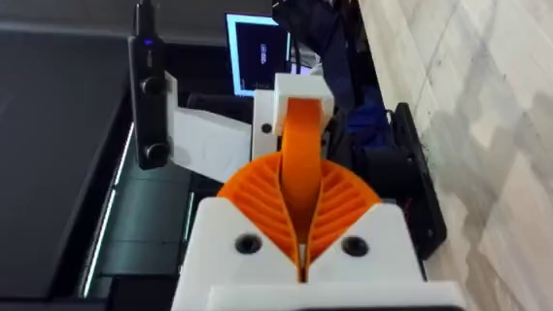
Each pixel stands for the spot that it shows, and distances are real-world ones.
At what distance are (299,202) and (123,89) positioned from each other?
3190 mm

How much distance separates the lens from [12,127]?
2718 mm

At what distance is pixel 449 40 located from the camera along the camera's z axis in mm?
359

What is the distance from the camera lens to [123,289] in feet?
5.555

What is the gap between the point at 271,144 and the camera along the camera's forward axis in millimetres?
281

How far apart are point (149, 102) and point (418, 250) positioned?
32.5 centimetres

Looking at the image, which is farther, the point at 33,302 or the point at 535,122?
the point at 33,302

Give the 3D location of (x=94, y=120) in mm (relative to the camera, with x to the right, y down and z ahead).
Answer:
(-1413, -277, 2824)

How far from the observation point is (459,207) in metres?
0.333

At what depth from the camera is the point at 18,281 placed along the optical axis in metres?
2.143

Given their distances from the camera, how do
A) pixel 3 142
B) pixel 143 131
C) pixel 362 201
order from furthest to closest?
pixel 3 142
pixel 143 131
pixel 362 201

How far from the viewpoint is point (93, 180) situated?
8.489 ft

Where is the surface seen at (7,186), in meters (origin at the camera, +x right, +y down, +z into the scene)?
(-1.810, 0.206, 2.469)

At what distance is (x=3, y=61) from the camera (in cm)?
305.6

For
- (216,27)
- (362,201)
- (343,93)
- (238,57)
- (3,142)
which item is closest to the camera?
(362,201)

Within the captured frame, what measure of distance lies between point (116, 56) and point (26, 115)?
0.855 meters

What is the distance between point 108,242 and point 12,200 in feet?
5.024

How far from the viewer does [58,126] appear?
275.9 centimetres

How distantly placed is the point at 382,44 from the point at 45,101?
3.047m

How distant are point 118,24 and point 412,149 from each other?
3.429m

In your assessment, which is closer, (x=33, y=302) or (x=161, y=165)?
(x=161, y=165)

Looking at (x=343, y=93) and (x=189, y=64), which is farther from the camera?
(x=189, y=64)

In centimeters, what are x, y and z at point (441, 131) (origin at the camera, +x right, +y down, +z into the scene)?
(17.6, -2.5, 37.2)
